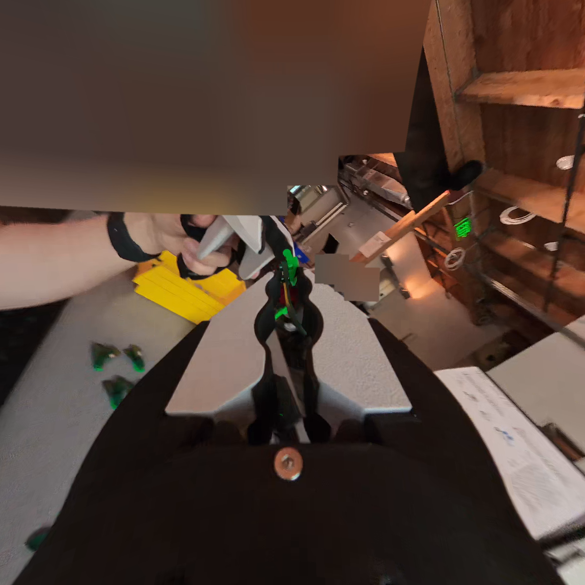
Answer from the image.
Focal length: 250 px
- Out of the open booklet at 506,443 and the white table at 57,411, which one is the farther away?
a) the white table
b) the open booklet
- b
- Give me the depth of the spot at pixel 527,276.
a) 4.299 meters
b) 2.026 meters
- a
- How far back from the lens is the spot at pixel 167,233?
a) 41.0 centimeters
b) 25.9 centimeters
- b
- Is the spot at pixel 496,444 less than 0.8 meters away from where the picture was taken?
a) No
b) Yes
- b
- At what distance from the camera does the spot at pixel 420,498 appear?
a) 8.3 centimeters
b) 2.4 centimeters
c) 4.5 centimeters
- c
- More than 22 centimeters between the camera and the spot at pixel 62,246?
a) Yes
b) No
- a
